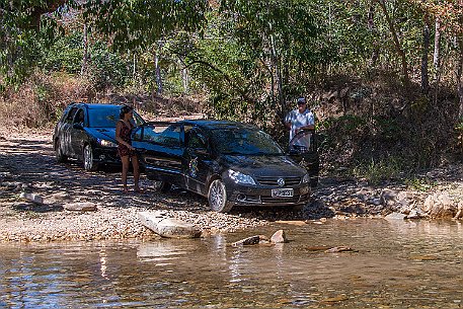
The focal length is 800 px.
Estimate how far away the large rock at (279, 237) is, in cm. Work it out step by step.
Endpoints: (269, 239), (287, 239)
Actual span ≈ 24.8 cm
Apparent span = 287 − 269 = 18 px
Depth = focal length × actual span ÷ apparent span = 800 × 24.8 ÷ 18 = 1102.2 cm
